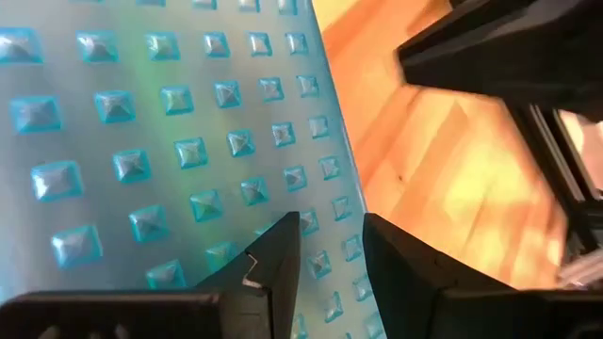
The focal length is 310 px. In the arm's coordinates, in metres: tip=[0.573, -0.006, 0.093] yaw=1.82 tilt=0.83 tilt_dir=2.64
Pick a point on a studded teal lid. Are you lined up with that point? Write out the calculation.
Studded teal lid: pixel (141, 141)
Going straight down, the gripper lands at: (309, 226)
Gap right in the image ≈ -0.062 m
Gap up in the image ≈ 0.022 m
Image right, in the arm's axes = (cos(yaw), sin(yaw)) = (cos(1.82), sin(1.82)) = (-0.247, 0.969)
Image up, in the arm's axes = (-sin(yaw), cos(yaw)) = (-0.969, -0.247)
Move = gap right * image right + gap up * image up = -0.062 * (-0.247, 0.969) + 0.022 * (-0.969, -0.247) = (-0.006, -0.066) m
Target = tip + move = (0.573, -0.006) + (-0.006, -0.066) = (0.567, -0.072) m
Length of the move = sqrt((-0.006)^2 + (-0.066)^2) = 0.066 m
Lined up (within 0.02 m)? 0.066 >= 0.02, so no
